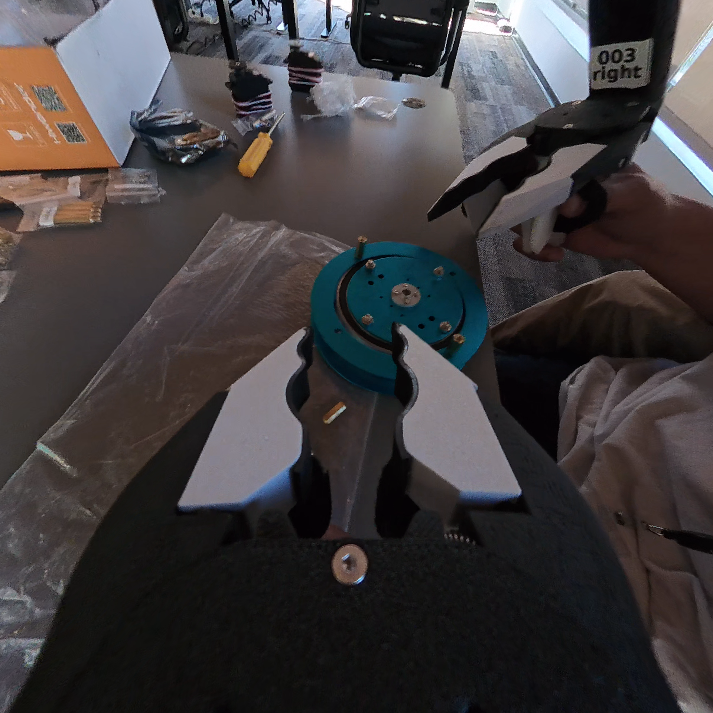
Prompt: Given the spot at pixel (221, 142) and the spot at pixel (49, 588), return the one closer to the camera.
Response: spot at pixel (49, 588)

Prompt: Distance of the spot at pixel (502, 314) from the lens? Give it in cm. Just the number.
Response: 125.7

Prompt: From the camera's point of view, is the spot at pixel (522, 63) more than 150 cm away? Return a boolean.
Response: True

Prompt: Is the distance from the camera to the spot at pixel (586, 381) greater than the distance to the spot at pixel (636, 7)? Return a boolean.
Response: True

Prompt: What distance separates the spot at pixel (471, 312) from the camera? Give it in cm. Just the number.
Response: 20.3

